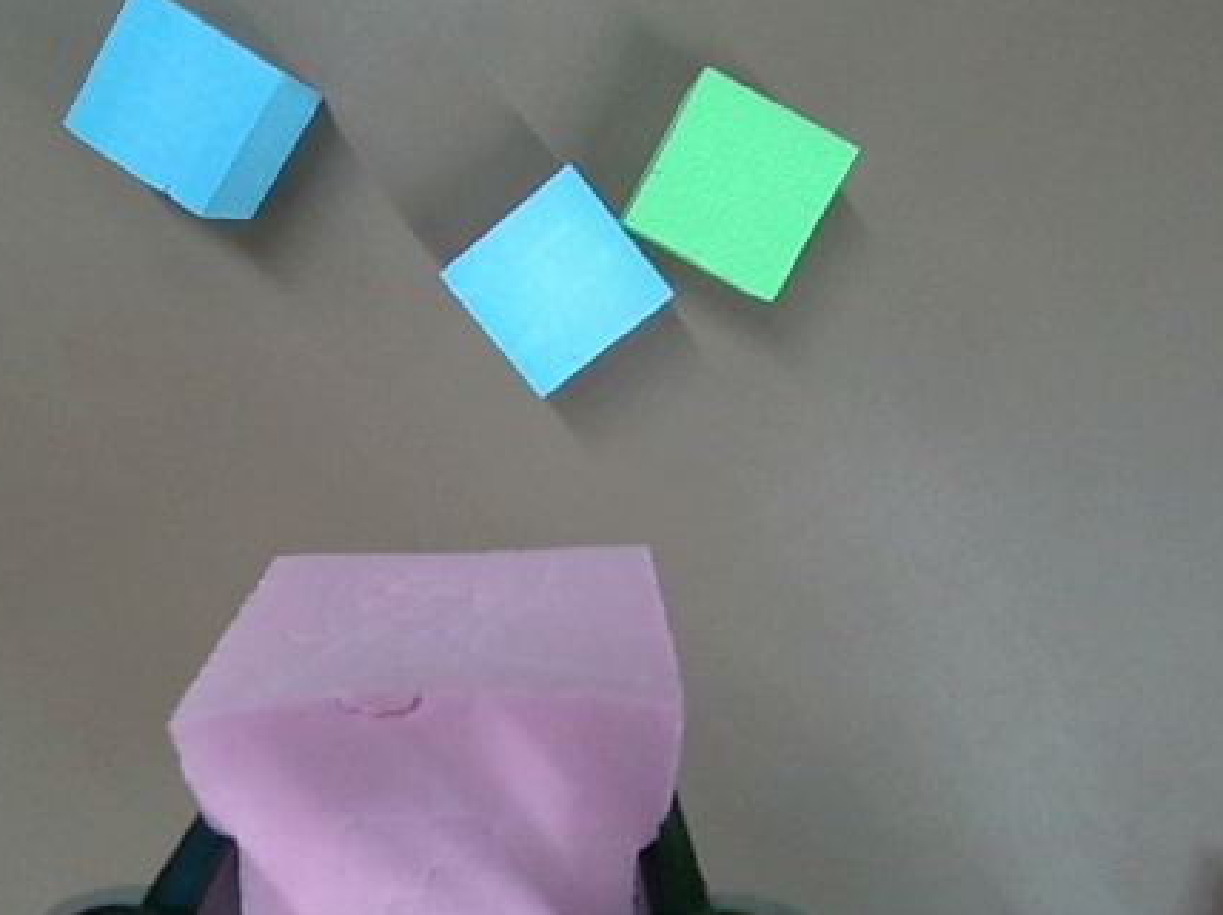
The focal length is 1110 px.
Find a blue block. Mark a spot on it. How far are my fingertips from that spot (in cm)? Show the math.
Where the fingertips would meet: pixel (444, 877), depth ~ 16.4 cm
Blue block: pixel (183, 106), depth ~ 39.2 cm
Ahead = object depth - fingertip depth = 39.2 - 16.4 = 22.8 cm
Right of the fingertips ~ -10.7 cm
Down from the fingertips ~ -18.8 cm
Total distance = sqrt(ahead**2 + right**2 + down**2) = sqrt(22.8**2 + (-10.7)**2 + (-18.8)**2) = 31.4 cm
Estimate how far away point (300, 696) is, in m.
0.132
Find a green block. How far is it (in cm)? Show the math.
Position in the image: (742, 178)
Edge pixels: (697, 264), (782, 105)
Size in pixels = sqrt((782 - 697)**2 + (264 - 105)**2) = 180 px
Actual size ~ 6.0 cm
Depth = focal length * actual size / size in pixels = 1110 * 6.0 / 180 = 37.0 cm
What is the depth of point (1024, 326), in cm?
44.5
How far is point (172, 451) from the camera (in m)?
0.481
